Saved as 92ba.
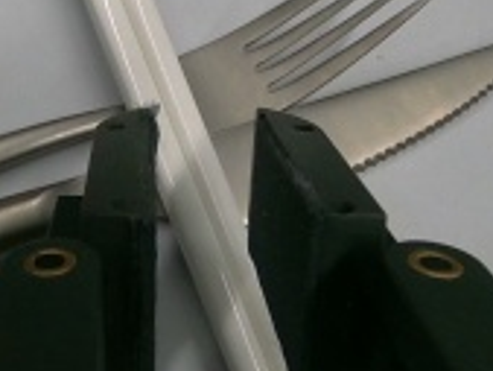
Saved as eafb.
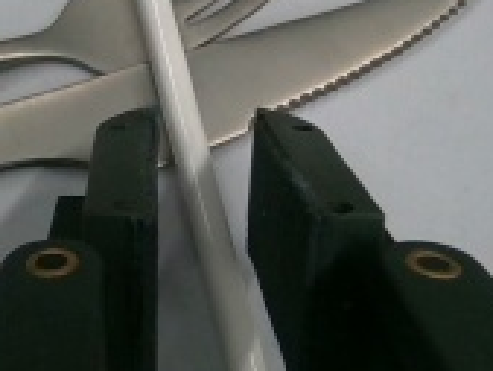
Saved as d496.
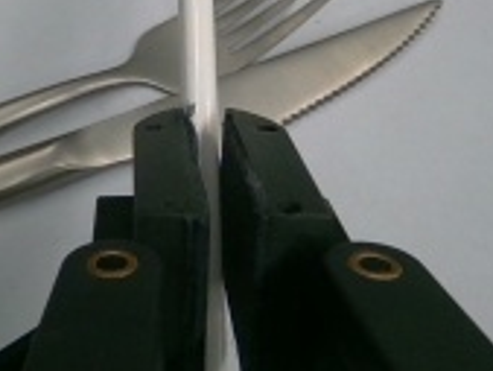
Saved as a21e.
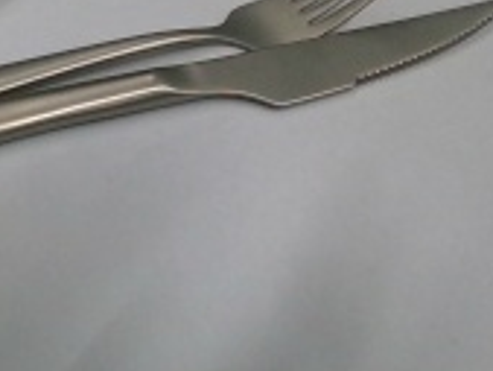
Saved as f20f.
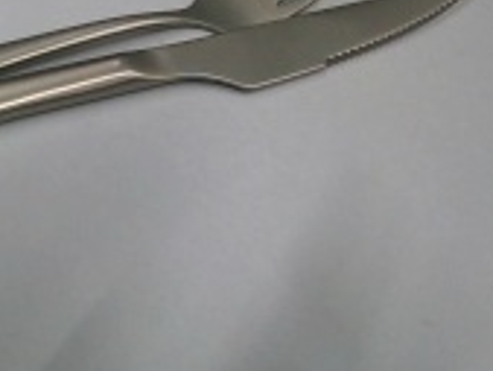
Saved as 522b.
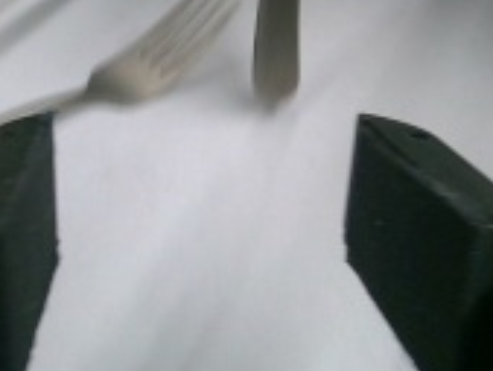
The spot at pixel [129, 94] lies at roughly 0.22 metres from the camera.
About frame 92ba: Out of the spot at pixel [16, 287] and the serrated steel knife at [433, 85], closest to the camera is the spot at pixel [16, 287].
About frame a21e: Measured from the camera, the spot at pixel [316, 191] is 0.17 metres away.
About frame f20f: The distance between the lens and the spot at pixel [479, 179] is 0.18 metres.
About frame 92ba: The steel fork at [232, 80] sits 0.15 metres from the camera.
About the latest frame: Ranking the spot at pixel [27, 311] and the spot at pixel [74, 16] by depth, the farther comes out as the spot at pixel [74, 16].
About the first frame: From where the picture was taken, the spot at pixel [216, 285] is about 0.12 metres away.
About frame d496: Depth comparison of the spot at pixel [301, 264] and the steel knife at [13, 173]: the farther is the steel knife at [13, 173].
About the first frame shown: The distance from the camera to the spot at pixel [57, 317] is 0.06 metres.
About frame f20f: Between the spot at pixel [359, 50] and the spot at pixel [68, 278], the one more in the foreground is the spot at pixel [68, 278].
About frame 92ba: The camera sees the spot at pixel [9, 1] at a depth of 0.14 metres.
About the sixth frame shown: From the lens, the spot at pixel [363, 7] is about 0.29 metres away.
